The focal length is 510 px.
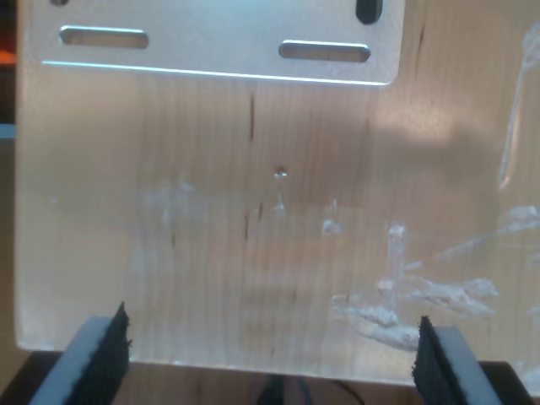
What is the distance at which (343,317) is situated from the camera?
7.72 inches

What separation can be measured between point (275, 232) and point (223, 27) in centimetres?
7.6

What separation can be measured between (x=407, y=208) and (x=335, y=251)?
0.101ft

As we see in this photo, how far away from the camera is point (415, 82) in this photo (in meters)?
0.18

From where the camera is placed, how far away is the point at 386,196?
0.19m

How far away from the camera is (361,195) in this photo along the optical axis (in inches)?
7.49

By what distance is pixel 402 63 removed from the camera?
7.24 inches

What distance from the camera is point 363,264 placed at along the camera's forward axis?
0.19 meters

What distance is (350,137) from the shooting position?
0.19 meters

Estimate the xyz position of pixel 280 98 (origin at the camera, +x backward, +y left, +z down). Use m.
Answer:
(-0.187, -0.002, -0.037)

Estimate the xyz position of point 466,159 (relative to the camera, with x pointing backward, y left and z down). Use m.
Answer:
(-0.187, -0.069, -0.015)

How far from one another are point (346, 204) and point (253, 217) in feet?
0.12

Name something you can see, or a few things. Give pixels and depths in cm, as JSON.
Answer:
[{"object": "metal plate", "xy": [220, 43], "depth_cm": 18.0}]

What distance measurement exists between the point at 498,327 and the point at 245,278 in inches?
3.81

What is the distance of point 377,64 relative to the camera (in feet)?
0.59
